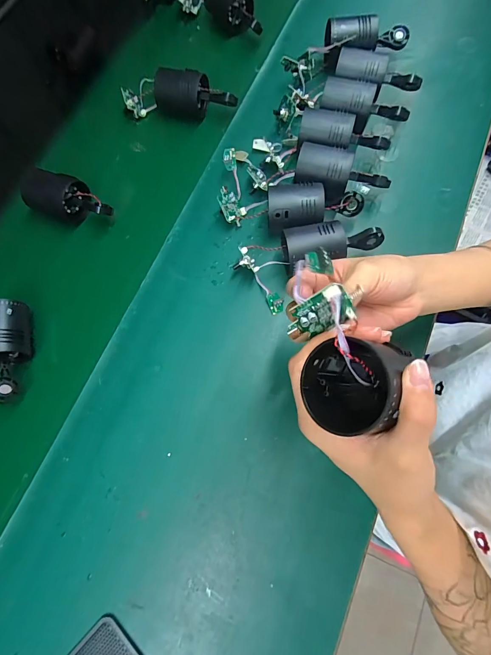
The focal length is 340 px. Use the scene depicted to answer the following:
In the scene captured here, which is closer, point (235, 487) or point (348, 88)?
point (235, 487)

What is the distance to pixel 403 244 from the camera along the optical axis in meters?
0.435

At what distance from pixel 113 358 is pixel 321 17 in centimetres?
68.8

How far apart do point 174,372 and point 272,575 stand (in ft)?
0.751

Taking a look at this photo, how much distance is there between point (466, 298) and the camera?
0.979 ft

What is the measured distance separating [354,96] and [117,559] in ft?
1.986

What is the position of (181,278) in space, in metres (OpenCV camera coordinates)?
(-0.082, -0.064, 0.433)

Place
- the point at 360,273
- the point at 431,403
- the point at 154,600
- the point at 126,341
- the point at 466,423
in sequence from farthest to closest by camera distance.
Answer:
the point at 126,341 → the point at 154,600 → the point at 466,423 → the point at 360,273 → the point at 431,403

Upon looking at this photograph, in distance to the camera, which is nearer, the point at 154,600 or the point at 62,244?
the point at 154,600

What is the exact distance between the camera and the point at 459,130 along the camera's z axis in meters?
0.466

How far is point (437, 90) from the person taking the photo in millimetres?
490

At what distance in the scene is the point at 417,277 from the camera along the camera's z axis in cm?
25.6

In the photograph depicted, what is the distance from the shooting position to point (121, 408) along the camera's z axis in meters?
0.387

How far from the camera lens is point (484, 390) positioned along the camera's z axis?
0.901 ft

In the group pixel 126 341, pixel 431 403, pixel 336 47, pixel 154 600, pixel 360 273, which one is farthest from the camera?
pixel 336 47

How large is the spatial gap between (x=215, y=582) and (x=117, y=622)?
3.98 inches

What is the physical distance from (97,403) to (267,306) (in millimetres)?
229

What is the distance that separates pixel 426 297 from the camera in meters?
0.270

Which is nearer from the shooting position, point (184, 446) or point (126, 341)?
point (184, 446)

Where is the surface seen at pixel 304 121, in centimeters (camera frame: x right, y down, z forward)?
(7.6, -26.5, 43.3)

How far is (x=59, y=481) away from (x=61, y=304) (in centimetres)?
24.8

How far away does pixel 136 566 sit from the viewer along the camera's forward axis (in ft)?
1.102

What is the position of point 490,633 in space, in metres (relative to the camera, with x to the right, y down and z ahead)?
(0.186, 0.232, 0.255)
